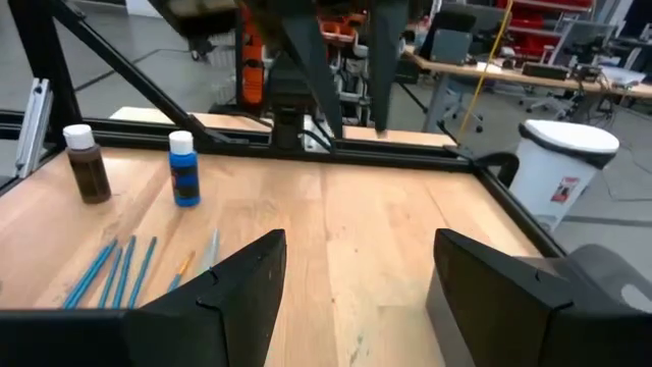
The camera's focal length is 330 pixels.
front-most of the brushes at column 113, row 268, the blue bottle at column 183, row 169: The brushes
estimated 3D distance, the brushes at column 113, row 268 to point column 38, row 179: 9.3 inches
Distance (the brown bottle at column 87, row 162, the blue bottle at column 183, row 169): 4.4 inches
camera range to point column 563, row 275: 14.5 inches
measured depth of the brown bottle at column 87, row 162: 15.6 inches
